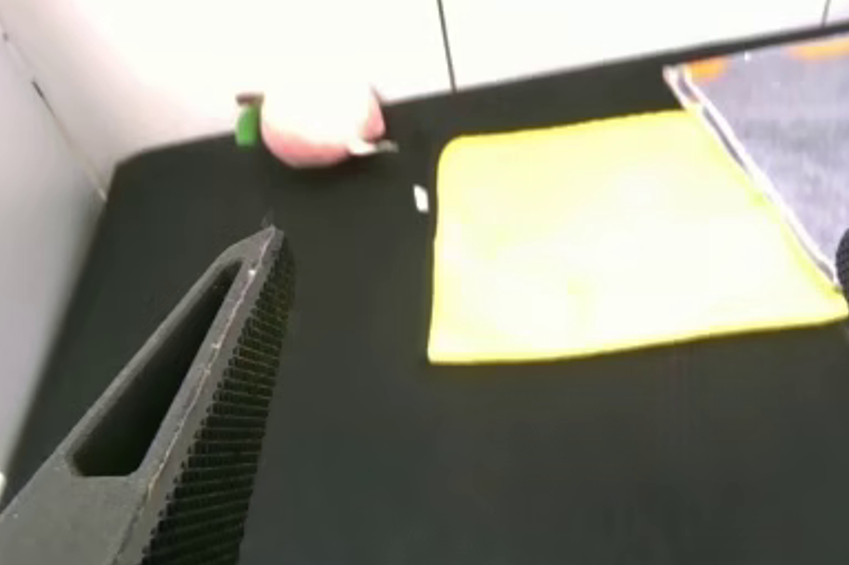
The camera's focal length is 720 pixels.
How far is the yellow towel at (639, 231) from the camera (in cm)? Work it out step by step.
True size ≈ 27.5 cm
Opposite edges: (434, 257), (777, 214)
Size in pixels = √((777 - 434)² + (257 - 214)²) = 346 px
Depth = focal length · true size / size in pixels = 720 · 27.5 / 346 = 57.2 cm
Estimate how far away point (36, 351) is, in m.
0.571
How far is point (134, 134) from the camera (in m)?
0.715
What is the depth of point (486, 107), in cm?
71.9
